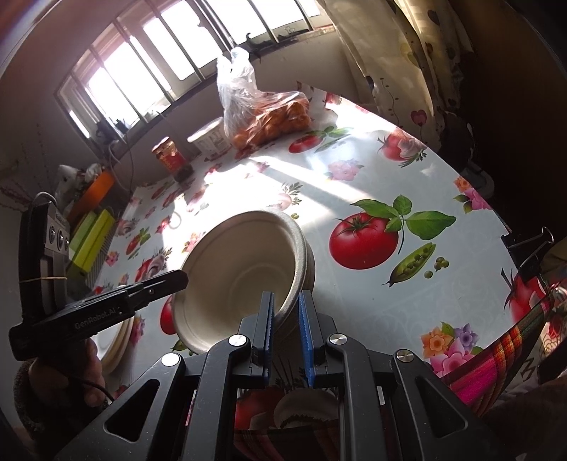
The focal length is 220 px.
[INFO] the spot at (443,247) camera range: 15.4 cm
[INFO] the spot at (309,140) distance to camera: 37.8 cm
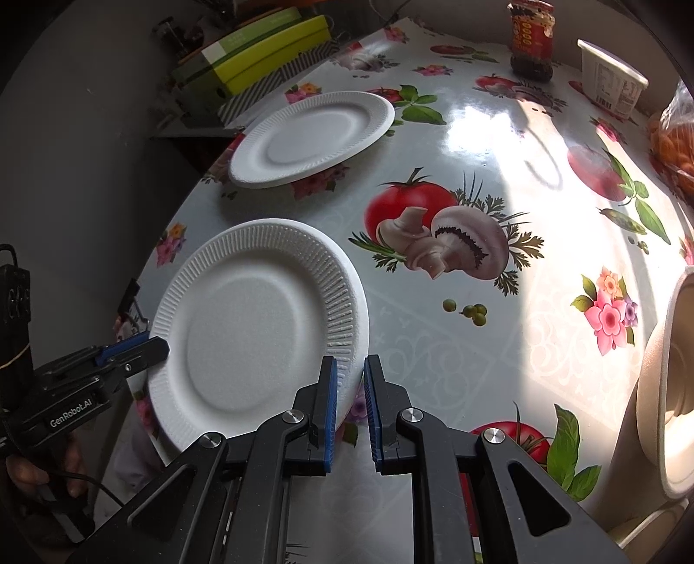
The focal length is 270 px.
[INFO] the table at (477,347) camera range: 12.6 cm
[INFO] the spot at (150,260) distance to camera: 25.5 cm
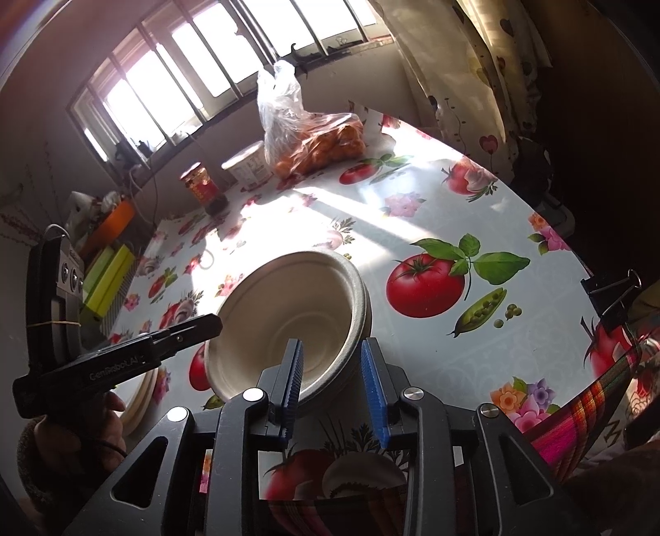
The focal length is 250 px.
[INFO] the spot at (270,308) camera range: 20.7 cm
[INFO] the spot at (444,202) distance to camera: 25.8 cm
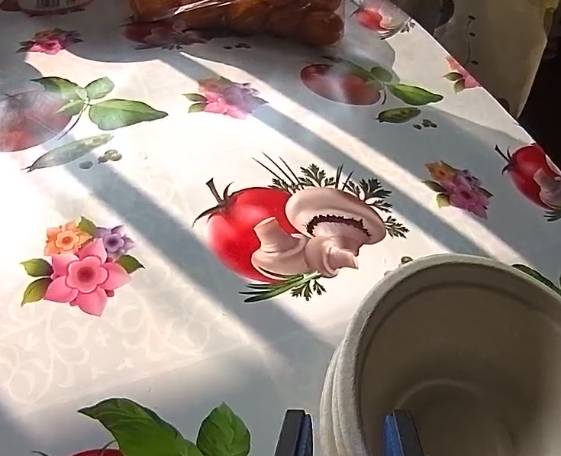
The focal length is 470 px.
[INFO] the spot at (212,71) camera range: 35.1 cm
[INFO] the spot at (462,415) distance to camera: 17.0 cm
